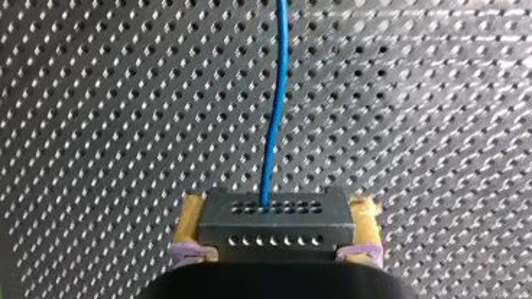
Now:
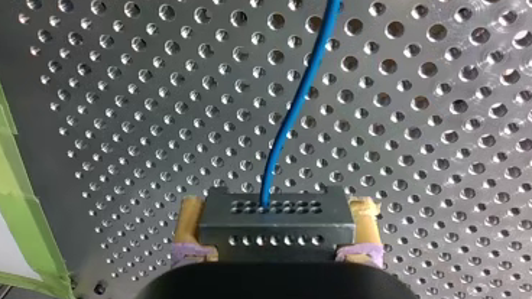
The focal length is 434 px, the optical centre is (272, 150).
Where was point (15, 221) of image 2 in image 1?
out of view
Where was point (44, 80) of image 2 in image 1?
out of view
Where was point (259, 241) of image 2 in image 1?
moved
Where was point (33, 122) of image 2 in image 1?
out of view
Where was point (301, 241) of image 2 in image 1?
moved
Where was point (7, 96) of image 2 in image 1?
out of view
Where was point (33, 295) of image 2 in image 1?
out of view
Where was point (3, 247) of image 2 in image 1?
out of view
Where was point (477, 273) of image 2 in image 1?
out of view
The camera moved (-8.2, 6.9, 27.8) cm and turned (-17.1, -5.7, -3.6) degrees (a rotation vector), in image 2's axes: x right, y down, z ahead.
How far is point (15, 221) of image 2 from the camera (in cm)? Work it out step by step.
In image 1: out of view, so can't triangulate
Estimated depth ≈ 38.2 cm
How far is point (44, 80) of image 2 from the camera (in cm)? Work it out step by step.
In image 1: out of view, so can't triangulate
Estimated depth ≈ 28.3 cm
